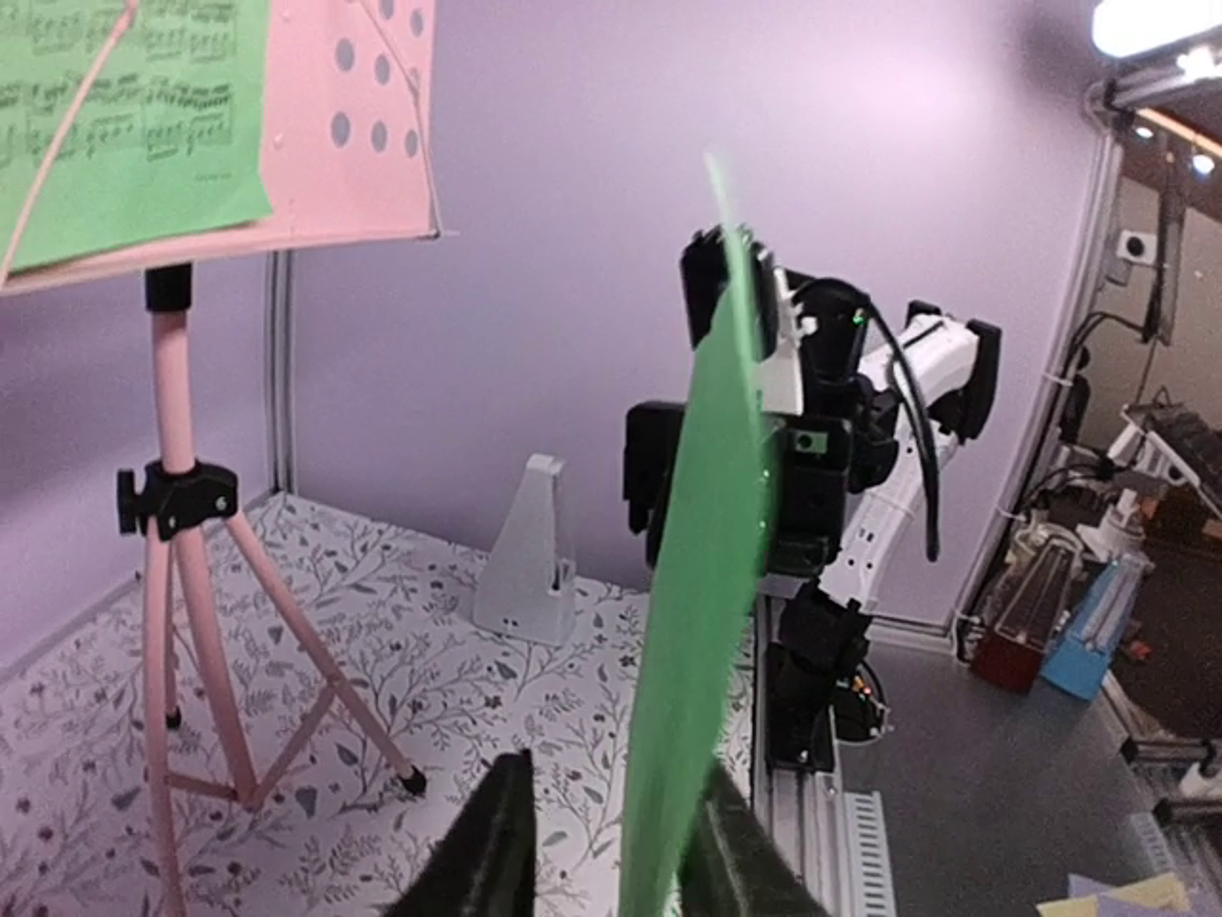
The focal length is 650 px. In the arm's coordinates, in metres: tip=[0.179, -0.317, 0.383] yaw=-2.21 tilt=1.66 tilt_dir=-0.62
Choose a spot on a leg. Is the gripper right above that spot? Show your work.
Leg: pixel (239, 526)
Where the gripper would land: below the picture
Gap right in the picture ≈ -0.189 m
Gap up in the picture ≈ 0.214 m
Picture right, in the arm's axes = (cos(yaw), sin(yaw)) = (cos(-2.21), sin(-2.21)) = (-0.597, -0.803)
Picture up, in the arm's axes = (-sin(yaw), cos(yaw)) = (0.803, -0.597)
Move = gap right · picture right + gap up · picture up = -0.189 · (-0.597, -0.803) + 0.214 · (0.803, -0.597) = (0.285, 0.024) m
Goal = tip + move = (0.179, -0.317) + (0.285, 0.024) = (0.464, -0.293) m
Distance to move = √(0.285² + 0.024²) = 0.286 m
Lined up (within 0.02 m)? 0.286 ≥ 0.02, so no
